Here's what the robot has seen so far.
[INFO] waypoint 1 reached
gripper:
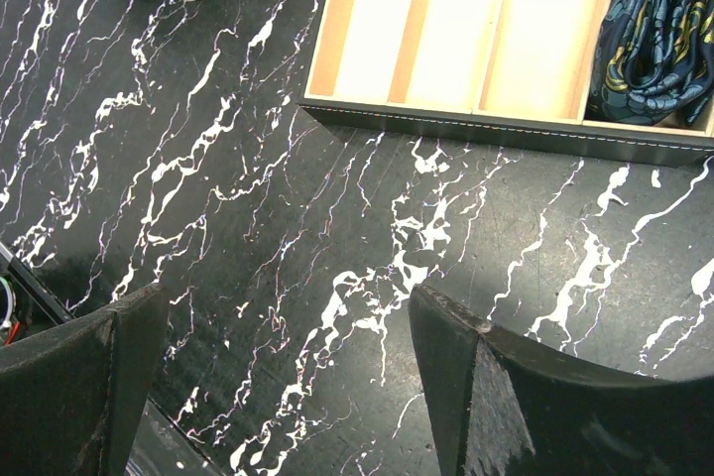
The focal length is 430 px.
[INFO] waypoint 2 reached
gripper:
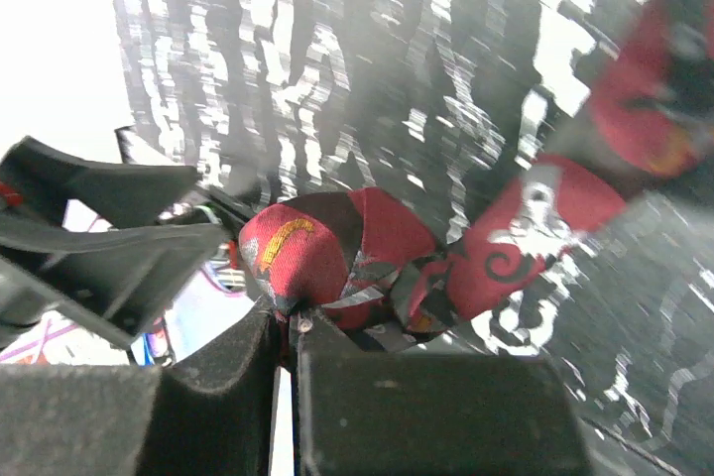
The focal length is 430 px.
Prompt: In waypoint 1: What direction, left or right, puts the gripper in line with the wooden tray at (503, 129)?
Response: Right

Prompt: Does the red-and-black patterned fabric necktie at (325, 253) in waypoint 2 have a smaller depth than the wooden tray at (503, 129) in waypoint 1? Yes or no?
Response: Yes

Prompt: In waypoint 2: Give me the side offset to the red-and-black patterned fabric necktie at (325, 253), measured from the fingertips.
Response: 1.3 cm to the right

